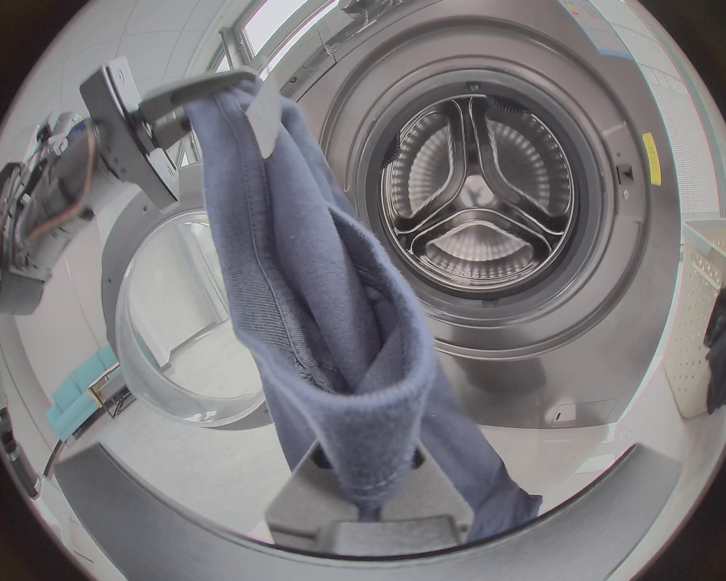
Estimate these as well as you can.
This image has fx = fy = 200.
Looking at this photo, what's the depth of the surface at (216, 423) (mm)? 182 millimetres
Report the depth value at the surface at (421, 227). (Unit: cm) 53.3 centimetres
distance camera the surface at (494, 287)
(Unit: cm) 28.7 centimetres
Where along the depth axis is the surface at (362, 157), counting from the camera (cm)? 23.6 centimetres
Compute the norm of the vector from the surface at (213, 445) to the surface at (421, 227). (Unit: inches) 42.5 inches
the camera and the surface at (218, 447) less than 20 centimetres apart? No
